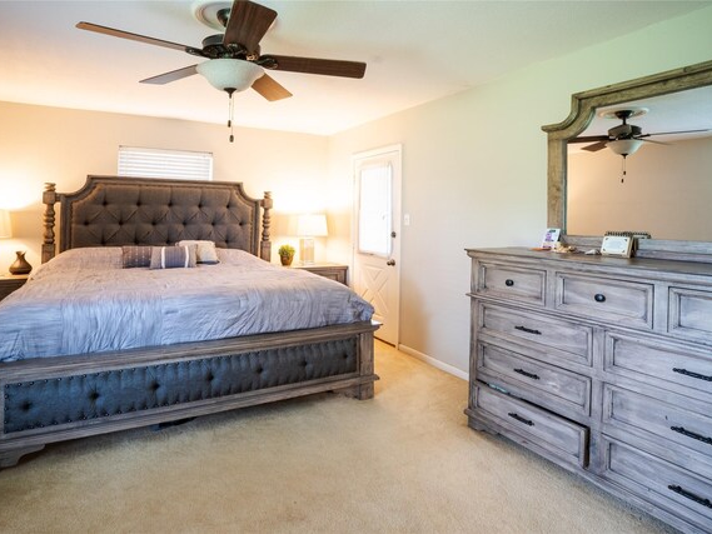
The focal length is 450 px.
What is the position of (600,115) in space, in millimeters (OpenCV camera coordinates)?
(1459, -906, 2721)

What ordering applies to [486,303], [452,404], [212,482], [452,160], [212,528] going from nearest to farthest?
[212,528], [212,482], [486,303], [452,404], [452,160]

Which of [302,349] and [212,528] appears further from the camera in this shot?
[302,349]

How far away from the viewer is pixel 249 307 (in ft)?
9.05

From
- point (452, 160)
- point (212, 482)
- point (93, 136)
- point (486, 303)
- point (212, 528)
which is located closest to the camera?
point (212, 528)

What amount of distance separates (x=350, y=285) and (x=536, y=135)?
2.83 meters

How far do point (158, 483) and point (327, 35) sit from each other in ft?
8.48

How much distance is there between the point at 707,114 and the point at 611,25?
0.69 meters

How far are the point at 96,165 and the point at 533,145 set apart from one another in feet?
13.5

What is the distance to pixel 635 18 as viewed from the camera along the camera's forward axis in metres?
2.39

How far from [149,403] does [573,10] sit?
3075 mm

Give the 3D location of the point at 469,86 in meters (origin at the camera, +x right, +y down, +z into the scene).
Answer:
(0.90, -1.43, 3.59)

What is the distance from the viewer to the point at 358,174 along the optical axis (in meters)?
5.10

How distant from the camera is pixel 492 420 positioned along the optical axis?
2619 millimetres

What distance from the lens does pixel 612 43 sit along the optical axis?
2.65 m

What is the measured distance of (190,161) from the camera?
196 inches

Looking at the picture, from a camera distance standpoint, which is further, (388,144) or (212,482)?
(388,144)

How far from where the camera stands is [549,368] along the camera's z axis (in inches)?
91.7

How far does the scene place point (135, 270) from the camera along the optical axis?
3636 mm

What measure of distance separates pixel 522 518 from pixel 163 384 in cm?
194

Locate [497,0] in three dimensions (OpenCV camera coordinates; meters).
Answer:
(0.70, -1.31, 2.23)

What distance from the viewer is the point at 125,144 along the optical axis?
4.62 metres
